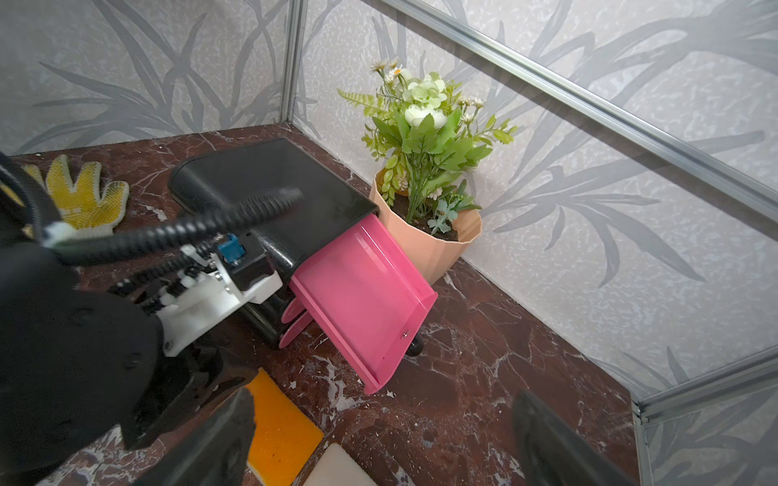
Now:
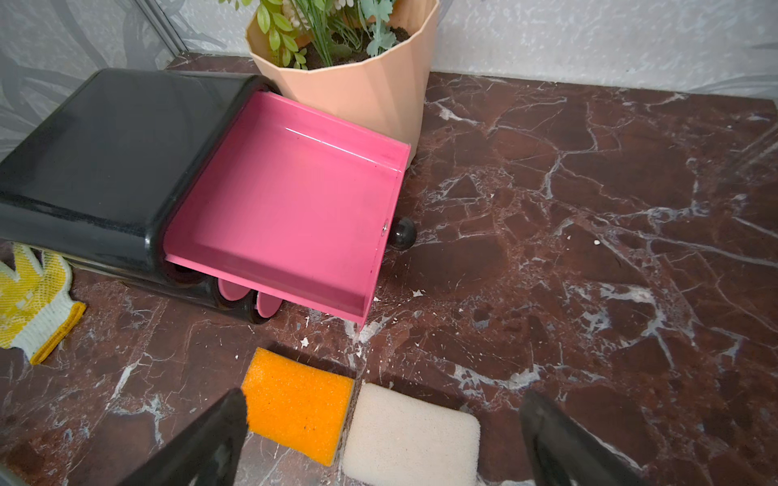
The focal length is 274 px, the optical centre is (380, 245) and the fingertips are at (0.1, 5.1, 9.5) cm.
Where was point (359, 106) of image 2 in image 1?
[417, 254]
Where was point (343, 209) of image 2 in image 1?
[385, 308]
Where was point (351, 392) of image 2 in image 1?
[316, 447]
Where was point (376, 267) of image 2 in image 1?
[393, 359]
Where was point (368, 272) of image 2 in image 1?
[381, 358]
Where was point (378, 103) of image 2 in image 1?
[429, 260]
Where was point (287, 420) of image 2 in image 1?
[261, 442]
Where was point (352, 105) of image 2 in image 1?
[414, 251]
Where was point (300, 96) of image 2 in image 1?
[390, 229]
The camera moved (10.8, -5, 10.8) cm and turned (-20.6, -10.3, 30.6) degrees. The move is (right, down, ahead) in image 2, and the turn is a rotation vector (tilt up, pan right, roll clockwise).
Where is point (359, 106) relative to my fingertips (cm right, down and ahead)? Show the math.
Same point in image 1: (417, 254)
Lens distortion: small
Without the rotation = (417, 254) rotated by (20.6, 10.3, -30.6) degrees = (443, 118)
Parallax in x = 443 − 359 = 84 px
Pixels from centre = 443 − 380 = 63 px
Depth = (focal length × move right − pixels from centre × move ahead) / parallax = (274 × 10.8 − 63 × 10.8) / 84 = (2959.2 − 680.4) / 84 = 2278.8 / 84 = 27.1 cm
Right of the camera ≈ -2.0 cm
Down from the camera ≈ -12.9 cm
Offset = (right, down, depth) − fingertips = (-2.0, -12.9, 27.1) − (0.1, 5.1, 9.5) = (-2.1, -18.0, 17.6) cm
Between the fingers? no
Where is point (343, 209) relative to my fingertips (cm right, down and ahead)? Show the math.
Same point in image 1: (385, 308)
Lens distortion: small
Without the rotation = (385, 308) rotated by (20.6, 10.3, -30.6) degrees = (439, 188)
Parallax in x = 439 − 343 = 96 px
Pixels from centre = 439 − 380 = 59 px
Depth = (focal length × move right − pixels from centre × move ahead) / parallax = (274 × 10.8 − 59 × 10.8) / 96 = (2959.2 − 637.2) / 96 = 2322 / 96 = 24.2 cm
Right of the camera ≈ -3.2 cm
Down from the camera ≈ -2.9 cm
Offset = (right, down, depth) − fingertips = (-3.2, -2.9, 24.2) − (0.1, 5.1, 9.5) = (-3.3, -8.0, 14.7) cm
Between the fingers? no
